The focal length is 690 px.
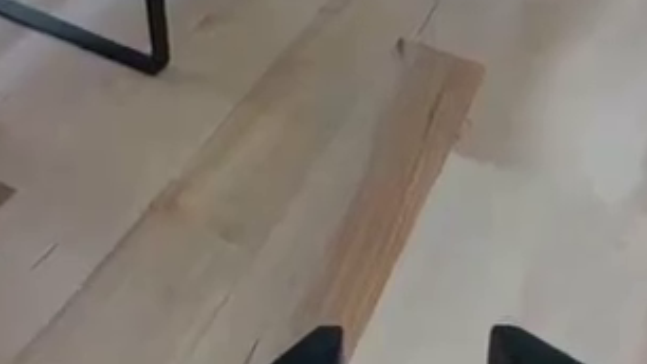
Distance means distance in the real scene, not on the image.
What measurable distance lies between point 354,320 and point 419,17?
19.9cm

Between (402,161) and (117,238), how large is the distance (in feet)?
0.388

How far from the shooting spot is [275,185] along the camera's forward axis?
273mm

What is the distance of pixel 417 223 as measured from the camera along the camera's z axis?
264mm

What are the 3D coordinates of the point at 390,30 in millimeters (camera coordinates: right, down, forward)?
(35, -78, 360)

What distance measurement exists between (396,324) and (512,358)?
0.142 metres

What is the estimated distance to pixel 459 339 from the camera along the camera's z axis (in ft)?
0.747

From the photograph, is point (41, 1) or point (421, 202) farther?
point (41, 1)

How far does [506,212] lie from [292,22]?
0.153 meters

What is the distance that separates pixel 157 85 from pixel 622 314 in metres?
0.215

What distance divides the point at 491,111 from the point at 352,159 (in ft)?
0.254

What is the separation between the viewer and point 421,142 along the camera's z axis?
0.980 feet

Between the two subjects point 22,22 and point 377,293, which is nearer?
point 377,293

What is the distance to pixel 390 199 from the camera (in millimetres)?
273

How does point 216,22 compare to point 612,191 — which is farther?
point 216,22

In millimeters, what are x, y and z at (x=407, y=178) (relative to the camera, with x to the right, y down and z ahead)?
(35, -1, 282)

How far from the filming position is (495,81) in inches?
13.23

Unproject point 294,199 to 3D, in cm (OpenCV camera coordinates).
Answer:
(-1.1, 0.7, 26.8)

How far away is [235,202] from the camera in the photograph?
26.5cm

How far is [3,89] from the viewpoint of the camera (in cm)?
30.0

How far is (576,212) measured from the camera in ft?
0.907
